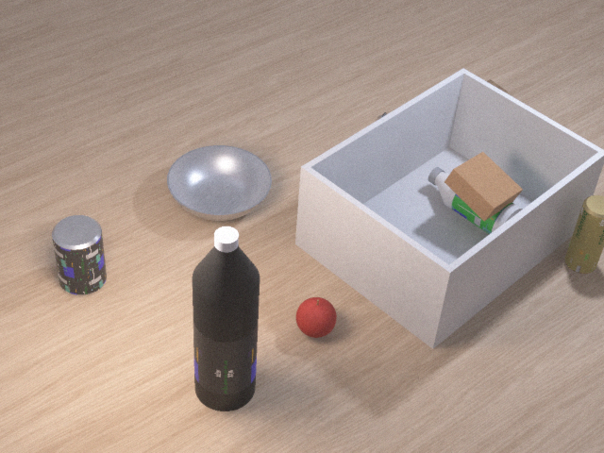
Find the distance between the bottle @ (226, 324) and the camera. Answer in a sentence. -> Relative to the camera, the bottle @ (226, 324) sits at a depth of 1.36 meters.
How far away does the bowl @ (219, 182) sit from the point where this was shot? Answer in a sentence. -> The bowl @ (219, 182) is at a depth of 1.83 meters.
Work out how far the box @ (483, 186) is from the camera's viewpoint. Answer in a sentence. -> The distance between the camera and the box @ (483, 186) comes out to 1.70 meters.
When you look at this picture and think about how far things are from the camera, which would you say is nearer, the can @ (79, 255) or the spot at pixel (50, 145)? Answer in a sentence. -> Between the spot at pixel (50, 145) and the can @ (79, 255), the nearer to the camera turns out to be the can @ (79, 255).
